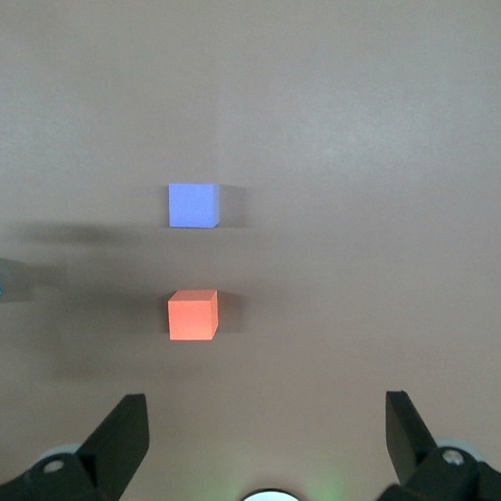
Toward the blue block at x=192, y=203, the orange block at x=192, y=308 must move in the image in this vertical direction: up.
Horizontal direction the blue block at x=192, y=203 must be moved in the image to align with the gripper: right.
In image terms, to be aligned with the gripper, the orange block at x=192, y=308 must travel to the right.
